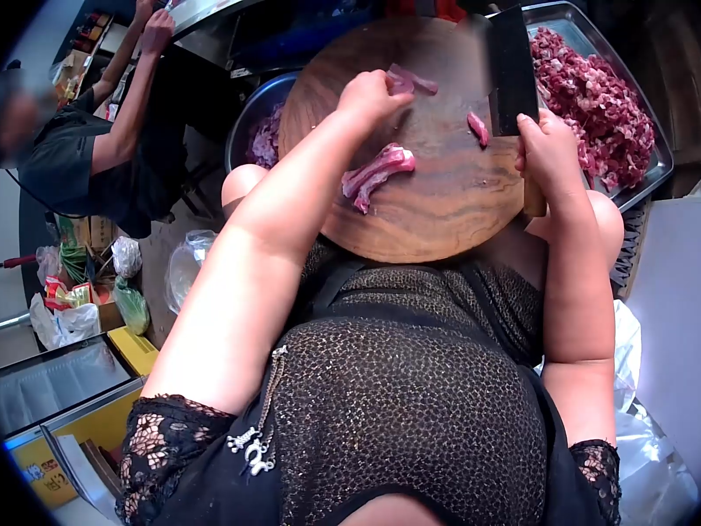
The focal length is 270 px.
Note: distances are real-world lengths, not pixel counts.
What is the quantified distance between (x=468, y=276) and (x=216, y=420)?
1.196ft

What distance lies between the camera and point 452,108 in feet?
1.166

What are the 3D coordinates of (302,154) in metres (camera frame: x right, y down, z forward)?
(-0.053, -0.117, 0.274)

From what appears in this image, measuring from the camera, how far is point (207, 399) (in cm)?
13.8

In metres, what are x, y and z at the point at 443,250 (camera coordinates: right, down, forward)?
(0.139, -0.019, 0.385)

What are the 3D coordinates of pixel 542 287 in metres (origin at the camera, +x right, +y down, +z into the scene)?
(0.240, 0.034, 0.274)

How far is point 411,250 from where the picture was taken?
1.319 feet

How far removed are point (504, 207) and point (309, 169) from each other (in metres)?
0.285

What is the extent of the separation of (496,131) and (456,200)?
12.2 centimetres

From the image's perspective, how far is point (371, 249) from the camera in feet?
1.395

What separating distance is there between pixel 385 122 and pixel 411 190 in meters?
0.121

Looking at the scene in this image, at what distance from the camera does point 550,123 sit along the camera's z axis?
20.0 centimetres

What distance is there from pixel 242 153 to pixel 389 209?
0.680 metres

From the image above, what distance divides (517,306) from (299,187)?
0.300 m

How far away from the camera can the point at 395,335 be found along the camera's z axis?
8.61 inches

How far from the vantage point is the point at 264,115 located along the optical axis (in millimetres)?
826

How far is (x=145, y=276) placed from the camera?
1.246m

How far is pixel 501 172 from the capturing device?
1.126ft
